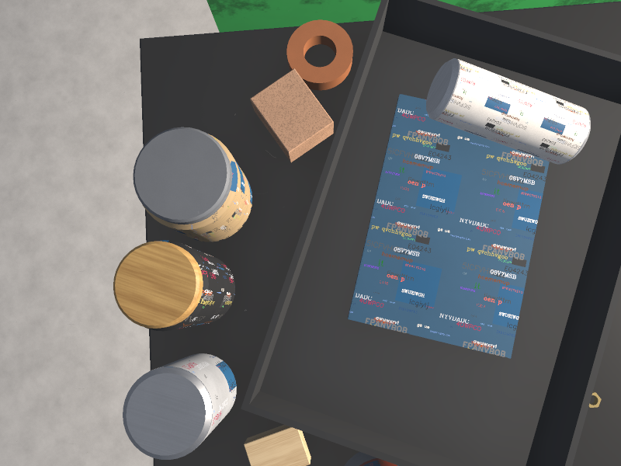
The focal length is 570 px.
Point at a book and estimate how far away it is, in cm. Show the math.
Location: (449, 234)
Edge pixels: (373, 207), (532, 243)
Size in pixels = sqrt((532 - 373)**2 + (243 - 207)**2) = 163 px
Actual size ~ 14.9 cm
Distance = focal length * actual size / size in pixels = 570 * 14.9 / 163 = 52.1 cm
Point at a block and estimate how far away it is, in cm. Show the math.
Location: (278, 448)
Edge pixels: (244, 445), (307, 445)
Size in pixels = 307 - 244 = 63 px
Actual size ~ 5.5 cm
Distance = focal length * actual size / size in pixels = 570 * 5.5 / 63 = 49.8 cm
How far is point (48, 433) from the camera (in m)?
1.42
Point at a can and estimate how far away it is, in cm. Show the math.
Location: (178, 405)
Edge pixels: (145, 373), (211, 432)
Size in pixels = sqrt((211 - 145)**2 + (432 - 373)**2) = 89 px
Actual size ~ 6.4 cm
Distance = focal length * actual size / size in pixels = 570 * 6.4 / 89 = 41.0 cm
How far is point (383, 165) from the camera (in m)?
0.54
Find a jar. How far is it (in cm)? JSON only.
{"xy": [172, 286], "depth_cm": 39.8}
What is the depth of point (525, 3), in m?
1.14
